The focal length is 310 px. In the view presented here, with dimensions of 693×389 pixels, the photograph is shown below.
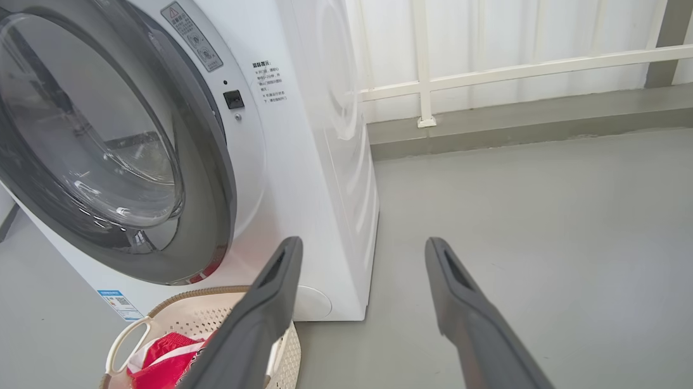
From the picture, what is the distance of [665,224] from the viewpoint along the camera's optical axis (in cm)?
68.1

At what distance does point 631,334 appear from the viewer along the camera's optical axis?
1.636 ft

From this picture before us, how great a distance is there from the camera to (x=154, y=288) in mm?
647

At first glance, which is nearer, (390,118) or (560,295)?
(560,295)

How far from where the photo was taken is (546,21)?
1140 millimetres

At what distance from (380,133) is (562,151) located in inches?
25.85

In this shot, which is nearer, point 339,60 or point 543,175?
point 339,60

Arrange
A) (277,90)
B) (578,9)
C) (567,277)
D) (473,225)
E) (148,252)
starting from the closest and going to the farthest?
(277,90), (148,252), (567,277), (473,225), (578,9)

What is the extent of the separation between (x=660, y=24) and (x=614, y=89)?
0.863 ft

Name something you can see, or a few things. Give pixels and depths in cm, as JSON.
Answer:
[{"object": "low grey kerb", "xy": [551, 117], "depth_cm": 114.3}, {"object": "white railing", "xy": [551, 67], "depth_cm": 116.7}, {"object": "door", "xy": [11, 178], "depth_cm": 48.5}]

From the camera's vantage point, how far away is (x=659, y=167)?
0.860 m

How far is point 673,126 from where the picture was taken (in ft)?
3.378

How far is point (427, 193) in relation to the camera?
99.8 centimetres

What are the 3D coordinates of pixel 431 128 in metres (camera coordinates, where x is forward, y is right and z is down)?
(1.260, 0.345, -0.271)

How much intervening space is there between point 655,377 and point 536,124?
90.6cm

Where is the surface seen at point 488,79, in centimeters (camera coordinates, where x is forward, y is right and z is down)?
(118.1, 54.6, -44.4)

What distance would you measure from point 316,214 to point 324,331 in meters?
0.291

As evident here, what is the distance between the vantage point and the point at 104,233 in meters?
0.522
